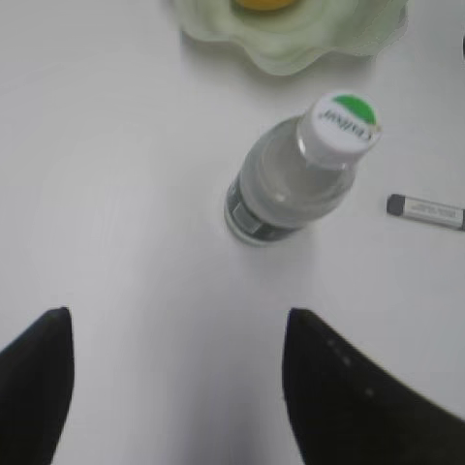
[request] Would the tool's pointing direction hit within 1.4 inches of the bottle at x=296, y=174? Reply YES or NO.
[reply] NO.
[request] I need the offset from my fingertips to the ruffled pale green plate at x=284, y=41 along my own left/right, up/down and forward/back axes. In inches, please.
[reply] Estimate: 4 inches right, 3 inches up and 12 inches forward.
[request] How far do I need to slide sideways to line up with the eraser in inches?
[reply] Best guess: 7 inches right.
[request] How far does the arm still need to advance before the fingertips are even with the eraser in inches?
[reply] The eraser: 10 inches.
